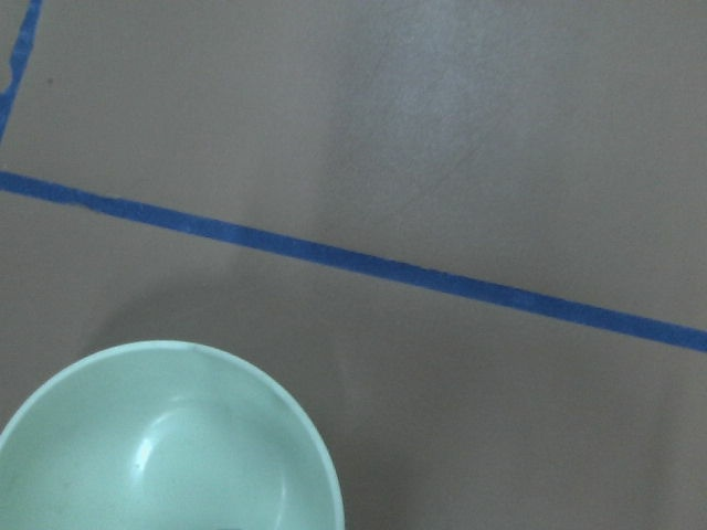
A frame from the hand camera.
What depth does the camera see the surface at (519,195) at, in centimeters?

25.1 cm

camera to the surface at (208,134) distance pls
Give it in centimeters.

25.7 cm

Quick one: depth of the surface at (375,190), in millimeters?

253 mm

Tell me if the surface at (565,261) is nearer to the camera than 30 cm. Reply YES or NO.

YES

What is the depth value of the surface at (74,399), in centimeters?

20.2 cm

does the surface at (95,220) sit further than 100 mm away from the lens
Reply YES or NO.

YES

